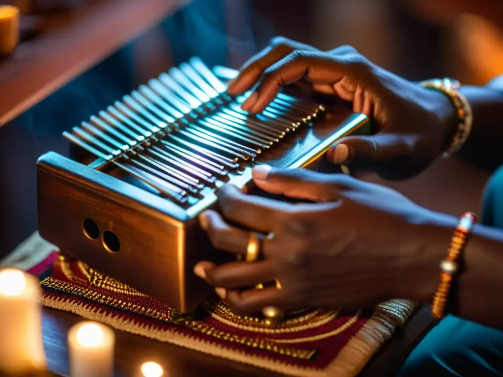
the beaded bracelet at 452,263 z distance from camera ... 55.1 cm
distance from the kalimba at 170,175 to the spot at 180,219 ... 5.0 cm
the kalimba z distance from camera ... 59.9 cm
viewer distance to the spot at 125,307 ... 60.4 cm
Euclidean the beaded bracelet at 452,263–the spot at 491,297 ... 3.3 cm
